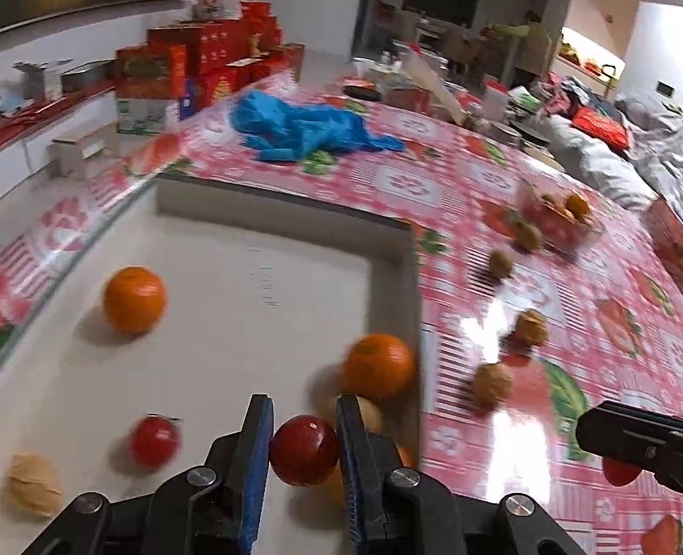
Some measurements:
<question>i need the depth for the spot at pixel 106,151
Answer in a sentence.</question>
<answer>That's 56.6 in.</answer>
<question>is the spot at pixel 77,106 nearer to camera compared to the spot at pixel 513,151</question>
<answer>No.</answer>
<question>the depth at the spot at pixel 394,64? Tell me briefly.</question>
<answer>45.5 in.</answer>
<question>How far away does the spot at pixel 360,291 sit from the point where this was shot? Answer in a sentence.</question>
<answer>The camera is 10.3 in from the spot at pixel 360,291.</answer>
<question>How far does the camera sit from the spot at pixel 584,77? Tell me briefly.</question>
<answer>Looks like 133.7 in.</answer>
